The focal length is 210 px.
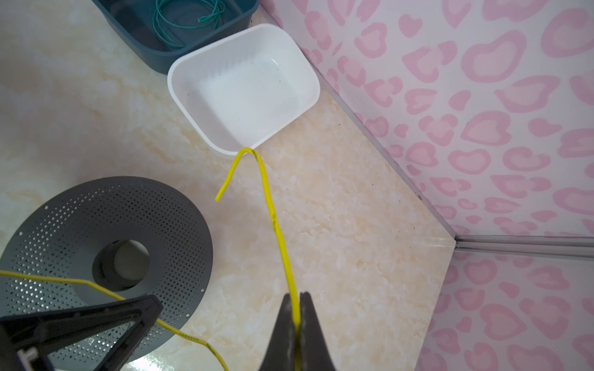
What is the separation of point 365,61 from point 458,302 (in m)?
0.598

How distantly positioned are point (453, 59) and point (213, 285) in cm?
52.9

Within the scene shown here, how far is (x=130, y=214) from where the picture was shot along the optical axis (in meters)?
0.252

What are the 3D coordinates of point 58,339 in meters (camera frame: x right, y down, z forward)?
(-0.145, 0.087, 0.127)

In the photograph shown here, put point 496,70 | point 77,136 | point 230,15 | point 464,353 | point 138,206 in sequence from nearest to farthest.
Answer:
point 138,206
point 77,136
point 496,70
point 230,15
point 464,353

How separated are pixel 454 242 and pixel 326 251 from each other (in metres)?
0.412

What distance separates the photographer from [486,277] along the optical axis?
52.4 cm

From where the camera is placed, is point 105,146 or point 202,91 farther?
point 202,91

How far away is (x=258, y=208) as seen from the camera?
1.254 ft

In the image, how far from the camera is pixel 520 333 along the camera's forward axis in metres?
0.418

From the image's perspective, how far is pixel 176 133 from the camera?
35.0cm

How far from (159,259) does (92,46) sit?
13.07 inches

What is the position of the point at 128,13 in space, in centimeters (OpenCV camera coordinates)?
(-28.1, -27.3, 34.9)

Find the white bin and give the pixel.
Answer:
(189, 112)

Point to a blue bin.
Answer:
(128, 31)

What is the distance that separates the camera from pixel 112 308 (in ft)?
0.480

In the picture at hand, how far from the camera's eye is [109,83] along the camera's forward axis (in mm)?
325

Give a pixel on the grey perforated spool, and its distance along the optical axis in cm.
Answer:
[80, 218], 23.4 cm

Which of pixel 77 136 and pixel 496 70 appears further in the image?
pixel 496 70

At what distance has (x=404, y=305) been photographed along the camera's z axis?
47.5cm

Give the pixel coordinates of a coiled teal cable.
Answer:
(167,28)

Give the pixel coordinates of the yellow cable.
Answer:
(276, 225)
